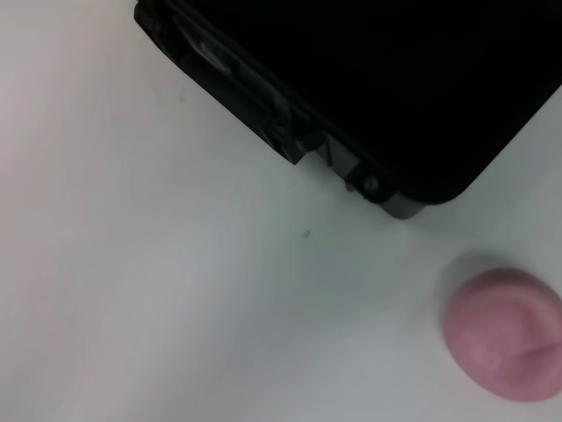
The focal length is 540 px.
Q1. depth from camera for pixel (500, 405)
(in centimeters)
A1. Looks like 30.9 centimeters.

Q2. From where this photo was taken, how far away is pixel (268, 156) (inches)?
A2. I'd estimate 12.8 inches.

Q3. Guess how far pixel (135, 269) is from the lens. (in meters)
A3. Around 0.326 meters.

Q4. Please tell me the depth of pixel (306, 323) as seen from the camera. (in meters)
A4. 0.318 meters, roughly.

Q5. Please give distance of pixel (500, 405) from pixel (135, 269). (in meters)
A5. I get 0.222 meters.

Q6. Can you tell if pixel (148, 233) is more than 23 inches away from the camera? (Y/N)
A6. N

